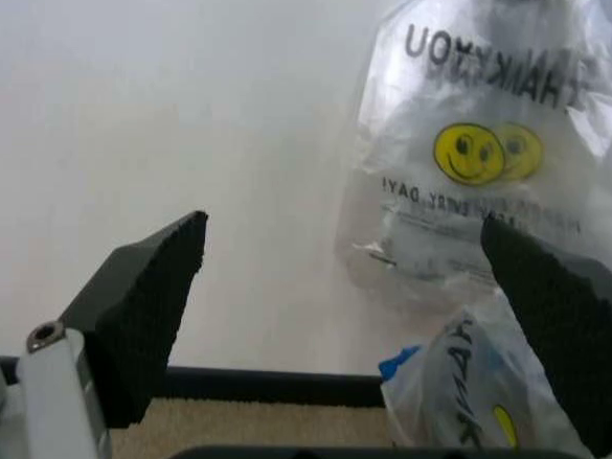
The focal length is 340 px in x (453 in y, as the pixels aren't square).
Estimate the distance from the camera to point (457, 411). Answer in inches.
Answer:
Roughly 11 inches from the viewpoint.
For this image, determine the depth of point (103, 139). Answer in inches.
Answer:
It's about 19 inches away.
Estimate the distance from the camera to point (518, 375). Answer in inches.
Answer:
14 inches or so.
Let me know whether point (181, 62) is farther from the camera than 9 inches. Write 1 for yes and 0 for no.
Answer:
1
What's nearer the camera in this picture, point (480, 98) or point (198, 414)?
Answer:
Closer: point (480, 98)
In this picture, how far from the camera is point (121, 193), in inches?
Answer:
It's 20 inches away.
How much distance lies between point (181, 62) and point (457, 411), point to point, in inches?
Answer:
About 17 inches, straight-line.
